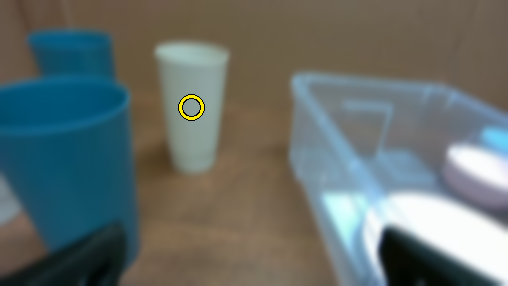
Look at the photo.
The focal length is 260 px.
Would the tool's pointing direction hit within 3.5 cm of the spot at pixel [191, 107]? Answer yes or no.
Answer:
no
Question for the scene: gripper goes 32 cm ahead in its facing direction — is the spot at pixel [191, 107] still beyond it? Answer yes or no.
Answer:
no
